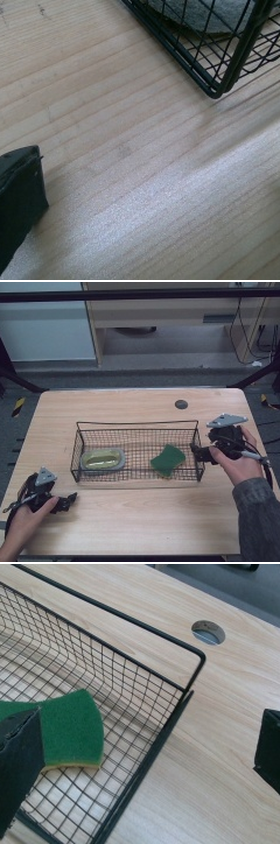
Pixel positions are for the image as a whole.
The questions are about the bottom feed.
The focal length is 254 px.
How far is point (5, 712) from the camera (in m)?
0.226
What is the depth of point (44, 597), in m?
0.353
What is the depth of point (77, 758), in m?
0.215
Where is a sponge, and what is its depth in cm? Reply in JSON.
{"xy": [55, 726], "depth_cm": 22.6}
